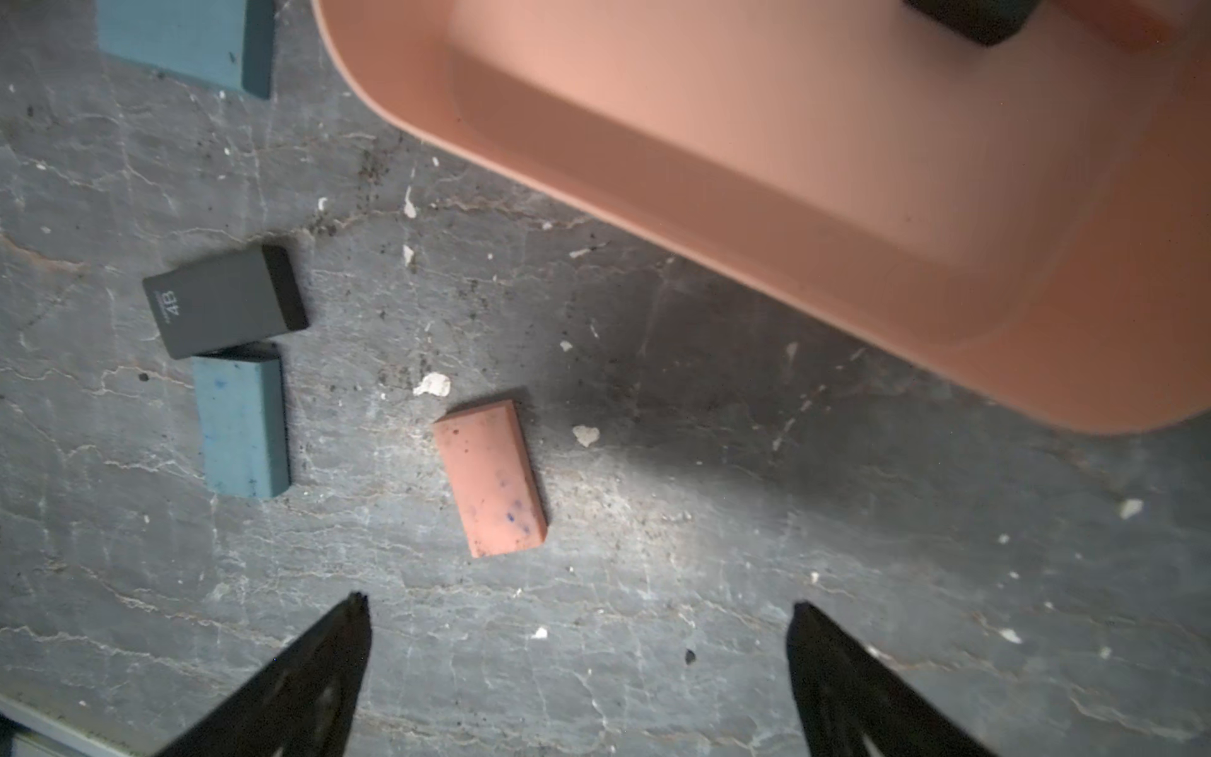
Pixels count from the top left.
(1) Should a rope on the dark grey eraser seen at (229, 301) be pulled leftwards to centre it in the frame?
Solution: no
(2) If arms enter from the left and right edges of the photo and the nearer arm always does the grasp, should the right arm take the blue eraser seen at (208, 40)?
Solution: no
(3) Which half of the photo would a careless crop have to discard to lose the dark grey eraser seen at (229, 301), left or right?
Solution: left
